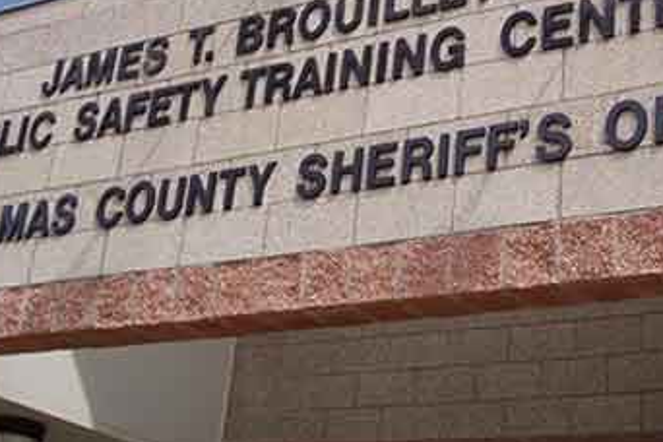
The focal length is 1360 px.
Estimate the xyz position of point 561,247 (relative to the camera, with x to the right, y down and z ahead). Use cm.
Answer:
(110, 13, 652)

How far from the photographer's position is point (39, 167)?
347 inches

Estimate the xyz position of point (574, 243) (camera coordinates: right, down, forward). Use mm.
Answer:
(1163, 107, 6487)

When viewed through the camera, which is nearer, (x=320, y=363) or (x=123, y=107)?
(x=123, y=107)

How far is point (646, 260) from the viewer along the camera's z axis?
246 inches

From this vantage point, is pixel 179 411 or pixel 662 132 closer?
pixel 662 132

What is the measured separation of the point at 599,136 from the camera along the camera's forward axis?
21.7 feet

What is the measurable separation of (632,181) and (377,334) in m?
4.69

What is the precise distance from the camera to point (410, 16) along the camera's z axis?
303 inches

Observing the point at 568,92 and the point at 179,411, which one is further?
the point at 179,411

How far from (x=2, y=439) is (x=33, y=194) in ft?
7.65

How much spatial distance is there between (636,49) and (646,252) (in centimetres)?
112

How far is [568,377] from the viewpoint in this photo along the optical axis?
31.9 ft

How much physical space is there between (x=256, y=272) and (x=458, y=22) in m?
1.77

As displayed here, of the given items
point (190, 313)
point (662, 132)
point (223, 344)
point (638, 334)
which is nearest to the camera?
point (662, 132)

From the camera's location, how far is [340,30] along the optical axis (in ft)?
26.1

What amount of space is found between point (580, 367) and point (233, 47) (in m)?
3.46

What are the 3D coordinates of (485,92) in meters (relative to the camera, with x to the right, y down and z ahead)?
(0.81, -0.68, 7.16)

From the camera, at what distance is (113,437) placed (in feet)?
34.5

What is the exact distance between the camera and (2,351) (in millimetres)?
8579

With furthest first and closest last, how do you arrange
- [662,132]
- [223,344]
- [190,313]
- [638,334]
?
[223,344] > [638,334] > [190,313] > [662,132]

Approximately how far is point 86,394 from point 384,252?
4066mm

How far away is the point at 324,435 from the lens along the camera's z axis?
1077 cm
